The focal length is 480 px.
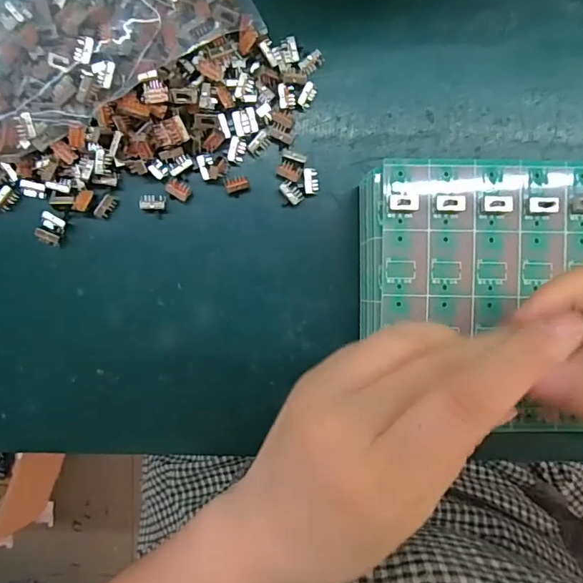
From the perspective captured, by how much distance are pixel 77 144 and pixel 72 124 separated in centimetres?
1.0

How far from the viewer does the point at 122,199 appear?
0.256 m

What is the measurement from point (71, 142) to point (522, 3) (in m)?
0.251

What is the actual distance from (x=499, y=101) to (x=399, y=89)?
5.5 cm

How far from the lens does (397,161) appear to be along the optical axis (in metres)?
0.223

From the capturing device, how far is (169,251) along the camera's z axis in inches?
10.30

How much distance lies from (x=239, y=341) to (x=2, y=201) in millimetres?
146

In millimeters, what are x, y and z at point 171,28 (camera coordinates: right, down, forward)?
(-60, -130, 231)

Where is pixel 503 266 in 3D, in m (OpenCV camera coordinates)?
(0.097, -0.012, 0.226)

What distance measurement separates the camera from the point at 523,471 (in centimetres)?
38.3

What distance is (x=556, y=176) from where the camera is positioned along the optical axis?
0.225 m

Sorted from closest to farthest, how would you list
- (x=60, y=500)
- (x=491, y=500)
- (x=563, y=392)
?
1. (x=563, y=392)
2. (x=491, y=500)
3. (x=60, y=500)

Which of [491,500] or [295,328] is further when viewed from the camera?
[491,500]

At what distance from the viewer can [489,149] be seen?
26.5 cm

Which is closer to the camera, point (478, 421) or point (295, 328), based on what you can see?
point (478, 421)

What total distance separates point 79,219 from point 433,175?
185 mm

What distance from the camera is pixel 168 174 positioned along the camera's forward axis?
0.252 m

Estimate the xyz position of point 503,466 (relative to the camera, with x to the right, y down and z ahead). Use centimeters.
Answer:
(16.3, 13.4, 38.1)

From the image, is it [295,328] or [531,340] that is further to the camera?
[295,328]

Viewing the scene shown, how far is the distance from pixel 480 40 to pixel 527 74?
32 mm

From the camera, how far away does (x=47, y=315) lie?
25.8cm

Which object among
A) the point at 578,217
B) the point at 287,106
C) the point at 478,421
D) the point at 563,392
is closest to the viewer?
the point at 478,421

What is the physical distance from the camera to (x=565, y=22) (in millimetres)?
261
